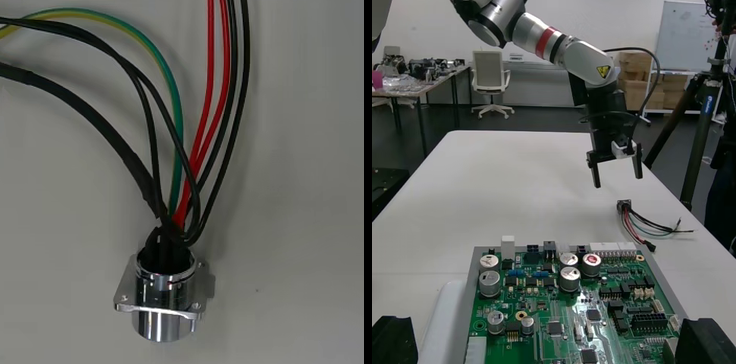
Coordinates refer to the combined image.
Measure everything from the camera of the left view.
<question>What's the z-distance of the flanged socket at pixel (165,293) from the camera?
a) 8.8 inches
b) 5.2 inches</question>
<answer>b</answer>
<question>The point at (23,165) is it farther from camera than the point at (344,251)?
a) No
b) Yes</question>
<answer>b</answer>
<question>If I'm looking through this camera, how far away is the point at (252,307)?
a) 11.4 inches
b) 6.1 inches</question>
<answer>b</answer>
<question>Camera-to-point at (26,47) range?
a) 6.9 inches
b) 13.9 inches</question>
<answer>a</answer>
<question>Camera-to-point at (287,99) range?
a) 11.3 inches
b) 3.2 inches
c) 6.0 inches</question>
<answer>c</answer>
